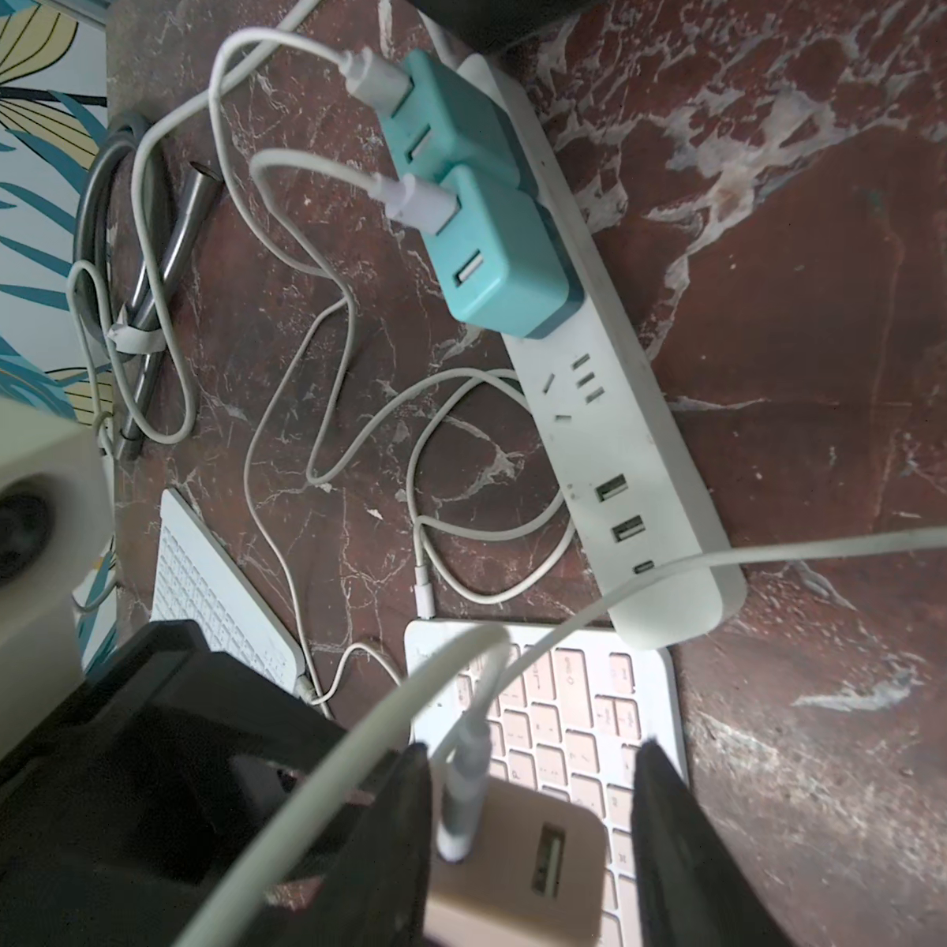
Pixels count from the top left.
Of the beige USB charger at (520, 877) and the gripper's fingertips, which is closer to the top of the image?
the gripper's fingertips
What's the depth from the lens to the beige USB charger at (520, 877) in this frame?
106mm
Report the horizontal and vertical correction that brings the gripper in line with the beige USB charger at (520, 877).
left 2mm, down 28mm
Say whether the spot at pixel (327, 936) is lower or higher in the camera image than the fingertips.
lower
